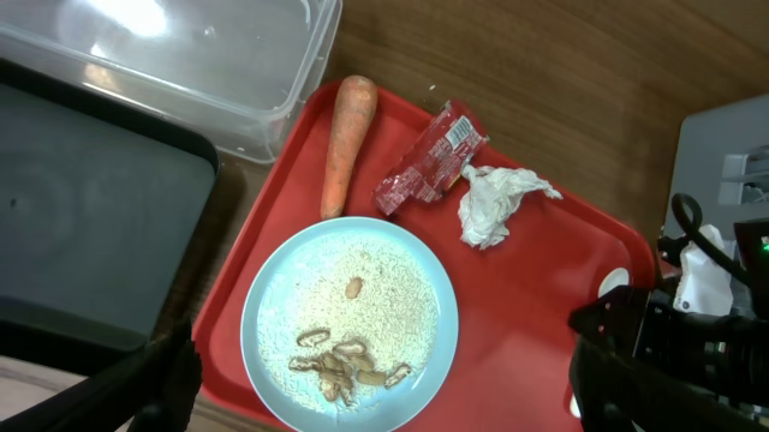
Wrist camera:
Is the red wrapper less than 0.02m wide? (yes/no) No.
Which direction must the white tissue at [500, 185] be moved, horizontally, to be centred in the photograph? Left.
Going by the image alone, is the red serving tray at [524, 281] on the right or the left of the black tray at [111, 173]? Right.
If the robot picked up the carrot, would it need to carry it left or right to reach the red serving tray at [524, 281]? Right.
